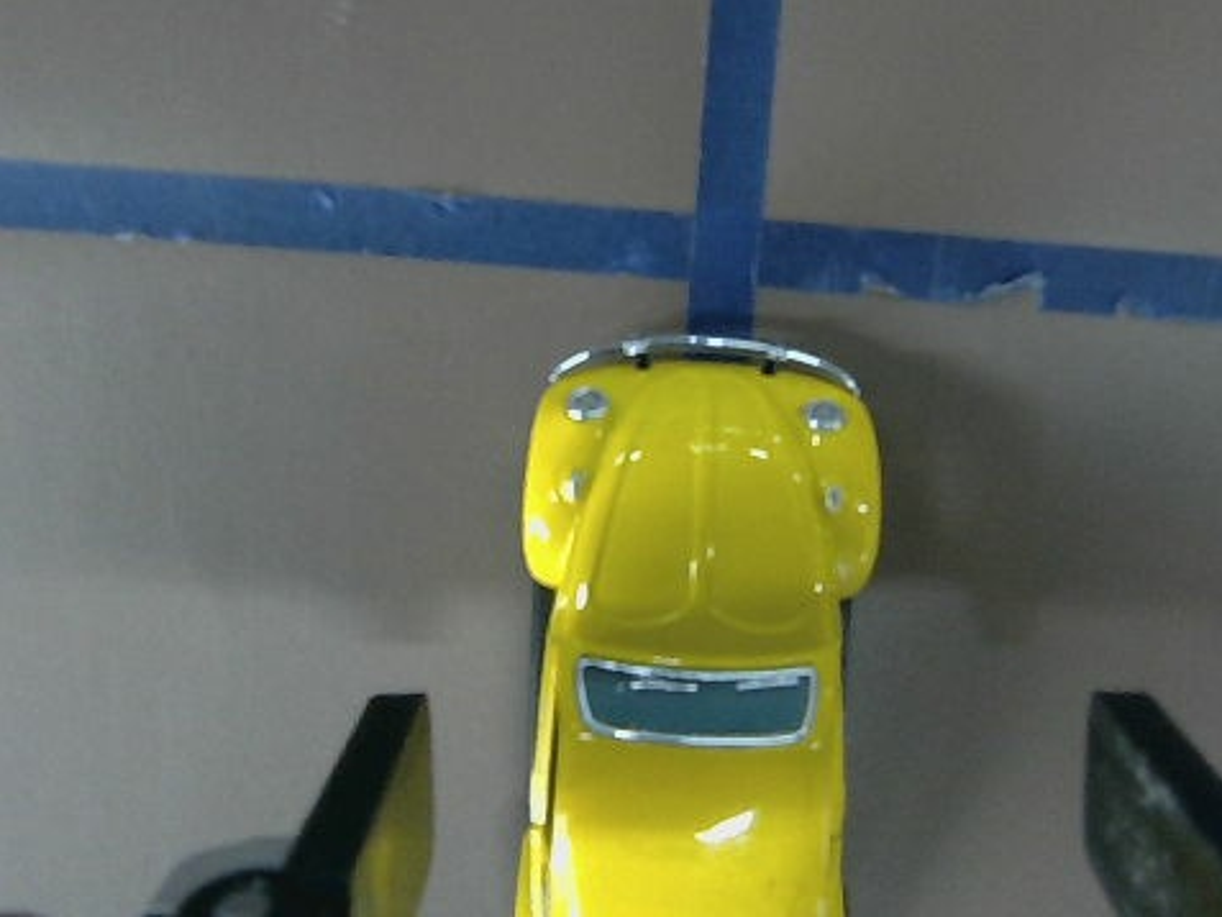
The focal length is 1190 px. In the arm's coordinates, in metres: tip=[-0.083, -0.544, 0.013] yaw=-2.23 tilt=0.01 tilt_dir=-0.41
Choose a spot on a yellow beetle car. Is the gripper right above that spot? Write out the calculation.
Yellow beetle car: at (700, 493)
Where the gripper would land: (752, 732)
Gap right in the picture ~ -0.007 m
Gap up in the picture ~ 0.035 m
Picture right, in the arm's axes = (cos(yaw), sin(yaw)) = (cos(-2.23), sin(-2.23)) = (-0.612, -0.790)
Picture up, in the arm's axes = (-sin(yaw), cos(yaw)) = (0.790, -0.612)
Move = gap right * picture right + gap up * picture up = -0.007 * (-0.612, -0.790) + 0.035 * (0.790, -0.612) = (0.032, -0.016) m
Goal = tip + move = (-0.083, -0.544) + (0.032, -0.016) = (-0.051, -0.560) m
Distance to move = sqrt(0.032**2 + (-0.016)**2) = 0.036 m
Lined up (within 0.02 m)? 0.036 >= 0.02, so no
